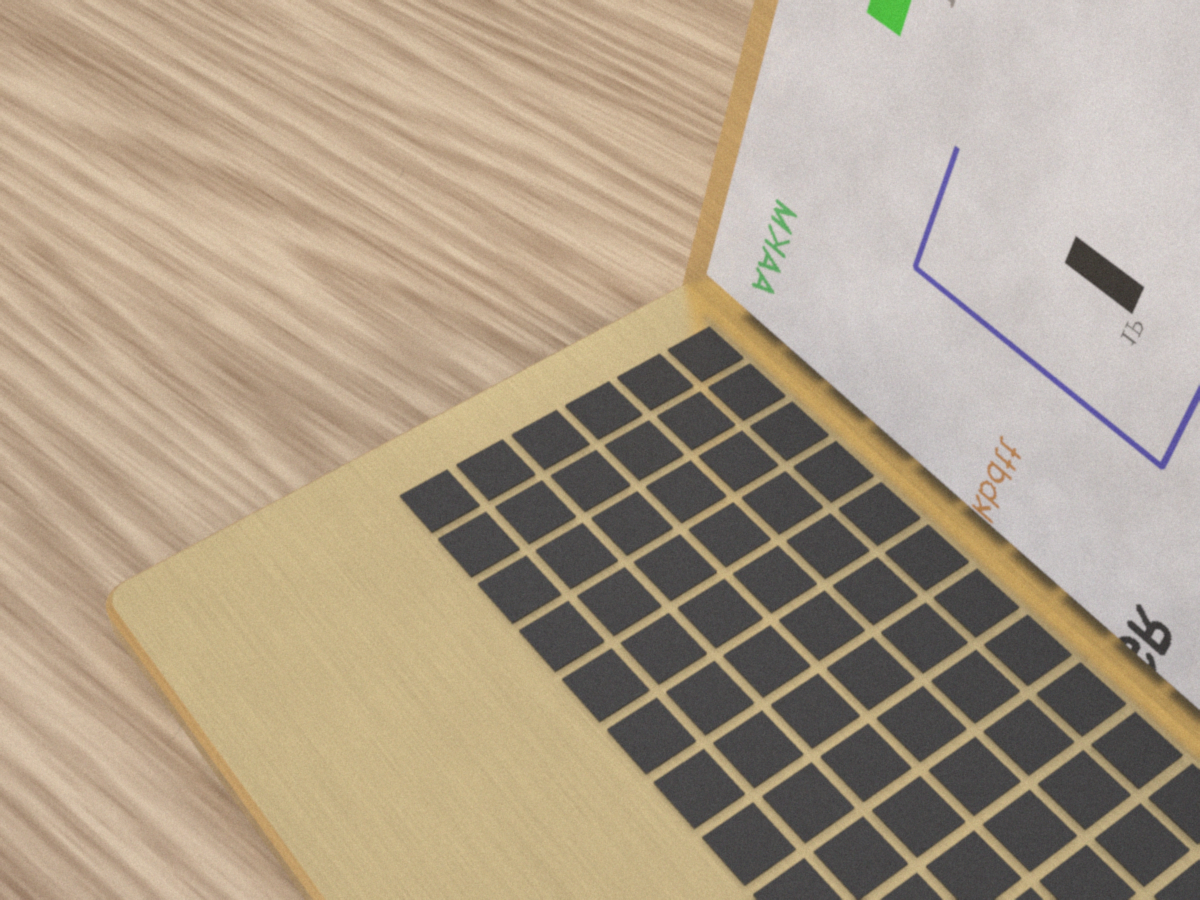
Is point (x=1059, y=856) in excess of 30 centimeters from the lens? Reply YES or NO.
YES
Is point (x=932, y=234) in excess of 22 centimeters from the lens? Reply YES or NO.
YES
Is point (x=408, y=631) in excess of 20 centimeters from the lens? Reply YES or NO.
YES
